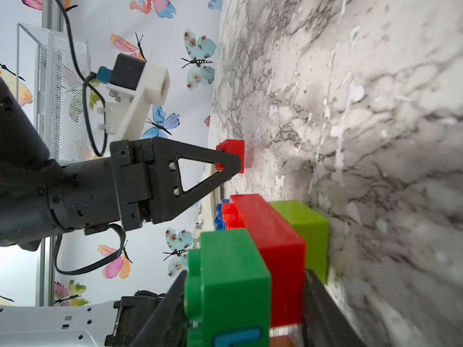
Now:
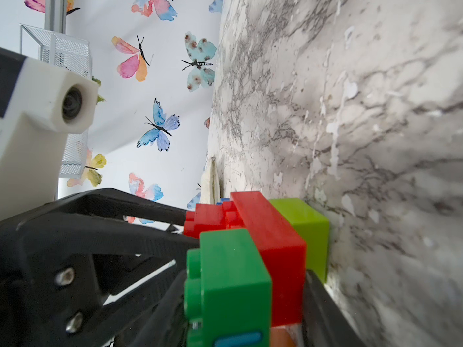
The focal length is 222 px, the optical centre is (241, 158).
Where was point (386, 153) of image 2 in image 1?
[395, 161]
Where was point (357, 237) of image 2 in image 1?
[363, 247]
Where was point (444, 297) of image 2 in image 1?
[459, 317]
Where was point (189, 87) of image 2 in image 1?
[189, 86]
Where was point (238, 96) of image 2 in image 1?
[239, 95]
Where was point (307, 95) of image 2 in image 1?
[310, 97]
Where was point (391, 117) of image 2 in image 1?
[401, 123]
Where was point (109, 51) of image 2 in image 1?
[107, 49]
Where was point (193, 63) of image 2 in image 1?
[193, 60]
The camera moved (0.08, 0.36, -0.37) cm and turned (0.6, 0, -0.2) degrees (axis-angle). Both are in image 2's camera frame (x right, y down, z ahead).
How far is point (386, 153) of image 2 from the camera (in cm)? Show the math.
Same point in image 1: (395, 161)
Lens distortion: small
Without the rotation = (395, 161) rotated by (-0.6, 0, 0.2) degrees = (395, 164)
Parallax in y = 164 - 153 = 11 px
Pixels from centre = 164 - 158 = 6 px
Depth = (focal length · move down - pixels from centre · move ahead) / parallax = (222 · 0.36 - 6 · (-0.37)) / 11 = (79.92 - (-2.22)) / 11 = 82.14 / 11 = 7.5 cm
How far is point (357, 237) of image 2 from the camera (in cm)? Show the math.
Same point in image 1: (363, 247)
Lens distortion: small, but non-square pixels can throw off triangulation
Estimated depth ≈ 8.9 cm
